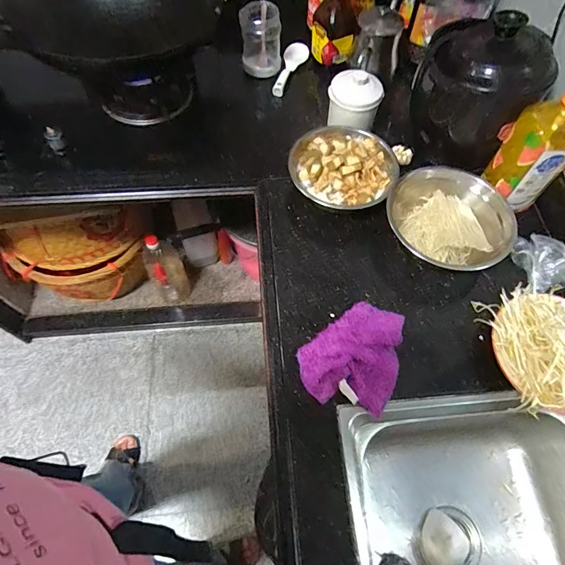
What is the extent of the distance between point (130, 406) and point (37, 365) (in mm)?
358

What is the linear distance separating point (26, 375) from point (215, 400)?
25.38 inches

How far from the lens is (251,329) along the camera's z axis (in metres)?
1.439

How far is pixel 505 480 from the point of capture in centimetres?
73.0

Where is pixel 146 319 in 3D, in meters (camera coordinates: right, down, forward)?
(-0.489, 0.137, 1.410)

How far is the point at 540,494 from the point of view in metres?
0.699

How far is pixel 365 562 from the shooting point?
1.701 ft

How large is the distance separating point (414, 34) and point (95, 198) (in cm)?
85.1

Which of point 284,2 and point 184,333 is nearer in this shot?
point 284,2

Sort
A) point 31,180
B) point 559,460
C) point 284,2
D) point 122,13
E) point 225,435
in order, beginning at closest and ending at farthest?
1. point 559,460
2. point 31,180
3. point 122,13
4. point 284,2
5. point 225,435

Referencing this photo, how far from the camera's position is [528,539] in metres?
0.699

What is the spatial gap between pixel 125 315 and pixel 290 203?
2.968 ft

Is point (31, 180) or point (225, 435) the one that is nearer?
point (31, 180)

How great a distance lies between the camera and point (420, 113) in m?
0.789

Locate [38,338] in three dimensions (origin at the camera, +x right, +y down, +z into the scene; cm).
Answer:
(-85.5, 19.9, 137.7)

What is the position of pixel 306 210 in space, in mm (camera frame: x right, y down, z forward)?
(48, -142, 769)

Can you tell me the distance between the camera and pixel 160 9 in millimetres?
907

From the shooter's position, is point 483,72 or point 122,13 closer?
point 483,72

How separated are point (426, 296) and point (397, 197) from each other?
208mm

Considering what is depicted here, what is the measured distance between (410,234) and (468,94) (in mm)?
272

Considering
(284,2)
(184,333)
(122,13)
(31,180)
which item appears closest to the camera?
(31,180)

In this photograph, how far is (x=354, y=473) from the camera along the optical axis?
0.586 m

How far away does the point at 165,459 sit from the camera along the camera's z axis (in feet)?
4.010
